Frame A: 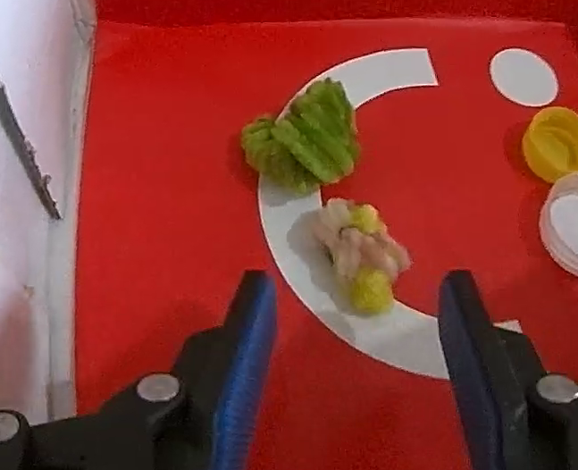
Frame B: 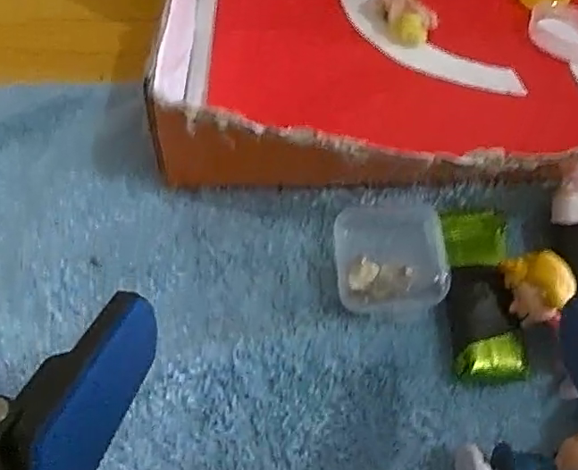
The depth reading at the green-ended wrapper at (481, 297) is 16.2 cm.
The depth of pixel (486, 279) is 16.5 cm.
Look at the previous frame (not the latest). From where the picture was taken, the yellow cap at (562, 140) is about 18.9 cm away.
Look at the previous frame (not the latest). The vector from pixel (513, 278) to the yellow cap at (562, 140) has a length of 6.2 cm.
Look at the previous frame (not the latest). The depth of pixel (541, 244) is 17.6 cm.
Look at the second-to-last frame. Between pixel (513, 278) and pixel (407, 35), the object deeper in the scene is pixel (407, 35).
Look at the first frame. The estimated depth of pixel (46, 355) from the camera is 14.3 cm.
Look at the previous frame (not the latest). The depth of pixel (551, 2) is 21.4 cm.
